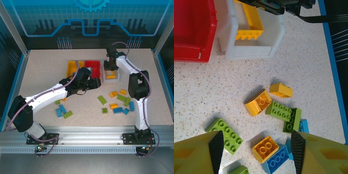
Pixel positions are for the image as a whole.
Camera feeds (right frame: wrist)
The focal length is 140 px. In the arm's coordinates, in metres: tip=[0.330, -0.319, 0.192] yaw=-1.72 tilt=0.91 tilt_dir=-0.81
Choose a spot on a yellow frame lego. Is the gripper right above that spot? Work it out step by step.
Yellow frame lego: pixel (248, 21)
Spot straight below the gripper: (191, 124)
Gap right in the image ≈ 0.097 m
Gap up in the image ≈ 0.225 m
Image right, in the arm's axes = (cos(yaw), sin(yaw)) = (cos(-1.72), sin(-1.72)) = (-0.149, -0.989)
Image up, in the arm's axes = (-sin(yaw), cos(yaw)) = (0.989, -0.149)
Move = gap right · image right + gap up · image up = 0.097 · (-0.149, -0.989) + 0.225 · (0.989, -0.149) = (0.208, -0.129) m
Target = tip + move = (0.330, -0.319) + (0.208, -0.129) = (0.538, -0.448) m
Distance to move = √(0.208² + (-0.129)²) = 0.245 m
Lined up (within 0.02 m)? 0.245 ≥ 0.02, so no
